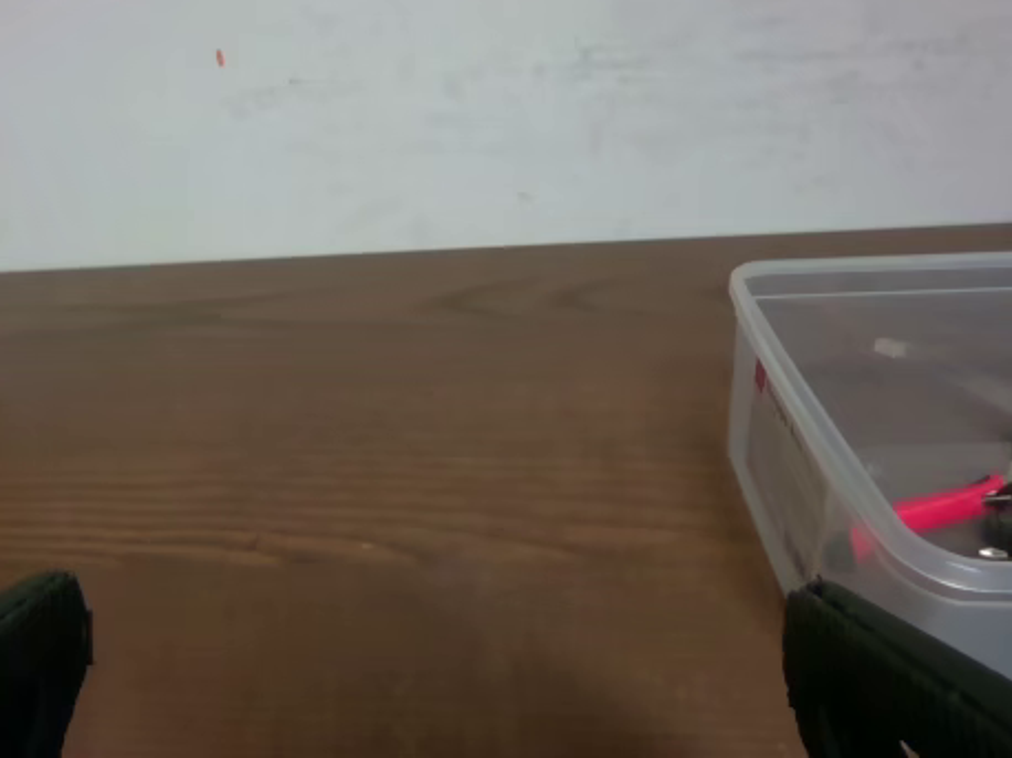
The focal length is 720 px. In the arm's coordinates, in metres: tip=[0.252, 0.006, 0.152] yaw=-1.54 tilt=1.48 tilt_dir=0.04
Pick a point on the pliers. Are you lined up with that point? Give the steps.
Pliers: at (960, 500)
Where the gripper would land, going straight down: below the picture
Error right in the picture ≈ 0.212 m
Error up in the picture ≈ 0.164 m
Picture right, in the arm's axes = (cos(yaw), sin(yaw)) = (cos(-1.54), sin(-1.54)) = (0.031, -1.000)
Picture up, in the arm's axes = (-sin(yaw), cos(yaw)) = (1.000, 0.031)
Move = error right × picture right + error up × picture up = 0.212 × (0.031, -1.000) + 0.164 × (1.000, 0.031) = (0.171, -0.207) m
Goal = tip + move = (0.252, 0.006) + (0.171, -0.207) = (0.423, -0.201) m
Distance to move = √(0.171² + (-0.207)²) = 0.268 m
Lined up (within 0.02 m)? 0.268 ≥ 0.02, so no
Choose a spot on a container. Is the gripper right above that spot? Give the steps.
Container: at (922, 277)
Where the gripper would land, going straight down: below the picture
Error right in the picture ≈ 0.211 m
Error up in the picture ≈ 0.226 m
Picture right, in the arm's axes = (cos(yaw), sin(yaw)) = (cos(-1.54), sin(-1.54)) = (0.031, -1.000)
Picture up, in the arm's axes = (-sin(yaw), cos(yaw)) = (1.000, 0.031)
Move = error right × picture right + error up × picture up = 0.211 × (0.031, -1.000) + 0.226 × (1.000, 0.031) = (0.233, -0.204) m
Goal = tip + move = (0.252, 0.006) + (0.233, -0.204) = (0.485, -0.198) m
Distance to move = √(0.233² + (-0.204)²) = 0.310 m
Lined up (within 0.02 m)? 0.310 ≥ 0.02, so no
